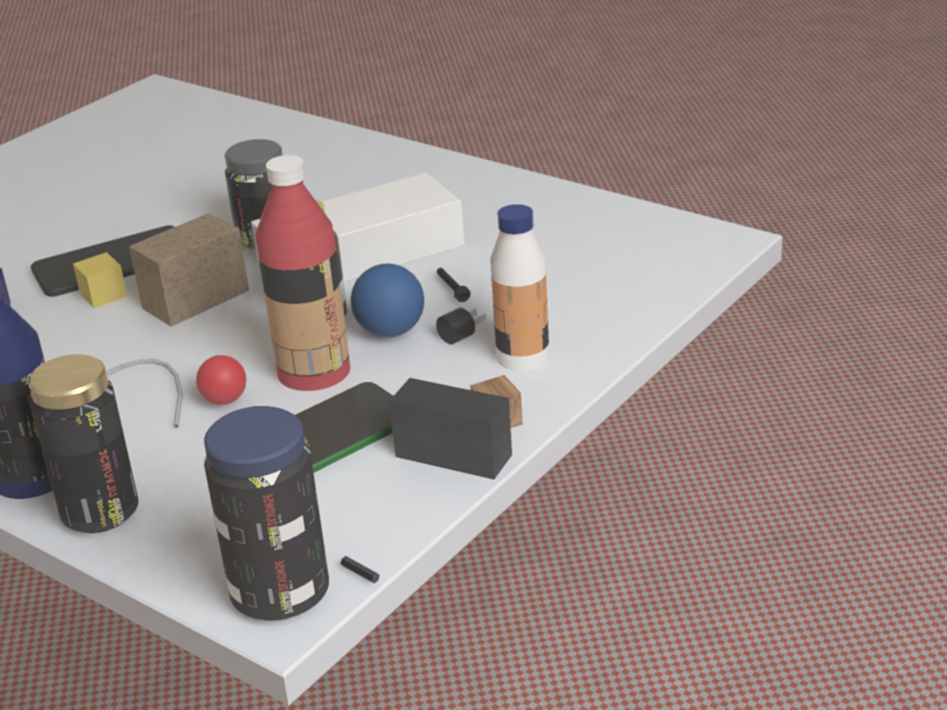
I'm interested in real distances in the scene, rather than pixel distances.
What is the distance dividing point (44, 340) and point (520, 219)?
1.563 ft

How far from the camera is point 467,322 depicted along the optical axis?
136.1cm

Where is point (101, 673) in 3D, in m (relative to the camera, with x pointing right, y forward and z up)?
(-0.501, 2.056, -0.428)

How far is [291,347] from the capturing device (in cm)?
129.7

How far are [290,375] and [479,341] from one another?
6.86 inches

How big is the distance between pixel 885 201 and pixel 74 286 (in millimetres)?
2004

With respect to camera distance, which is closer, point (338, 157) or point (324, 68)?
point (338, 157)

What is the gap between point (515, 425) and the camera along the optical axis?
125.3 cm

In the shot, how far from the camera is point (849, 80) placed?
3.592m

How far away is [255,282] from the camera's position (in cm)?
148.9

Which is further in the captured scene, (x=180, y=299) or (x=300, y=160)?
(x=180, y=299)

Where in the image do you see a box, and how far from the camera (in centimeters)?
(190, 269), 141.7 centimeters

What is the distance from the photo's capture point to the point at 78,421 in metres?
1.109

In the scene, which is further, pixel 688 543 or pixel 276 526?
pixel 688 543

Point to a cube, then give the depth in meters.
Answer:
[100,280], 1.457 meters

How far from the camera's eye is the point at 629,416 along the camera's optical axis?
2487 millimetres

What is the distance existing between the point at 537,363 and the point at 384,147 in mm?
505

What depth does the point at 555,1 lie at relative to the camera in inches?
164.69

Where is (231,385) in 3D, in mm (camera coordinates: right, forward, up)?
(-203, 1286, -26)
